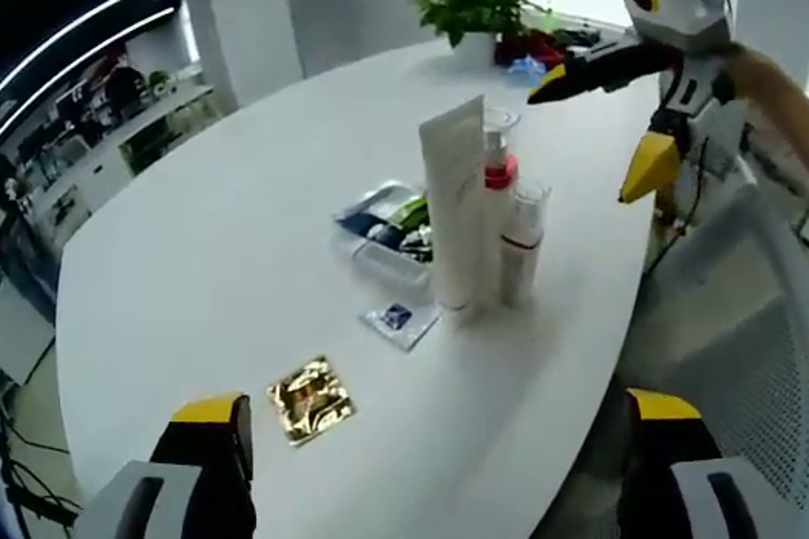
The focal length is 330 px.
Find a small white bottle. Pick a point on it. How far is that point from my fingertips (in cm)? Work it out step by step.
Where the fingertips would meet: pixel (419, 384), depth ≈ 12.4 cm
Small white bottle: pixel (522, 237), depth ≈ 22.9 cm
Ahead = object depth − fingertip depth = 22.9 − 12.4 = 10.5 cm
Right of the fingertips ≈ 7.2 cm
Down from the fingertips ≈ -6.6 cm
Distance = √(ahead² + right² + down²) = √(10.5² + 7.2² + (-6.6)²) = 14.3 cm
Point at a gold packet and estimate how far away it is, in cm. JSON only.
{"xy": [312, 402], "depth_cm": 24.0}
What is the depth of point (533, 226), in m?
0.22
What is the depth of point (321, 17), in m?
2.40
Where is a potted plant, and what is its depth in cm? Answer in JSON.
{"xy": [474, 10], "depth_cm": 72.7}
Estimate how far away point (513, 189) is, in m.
0.22
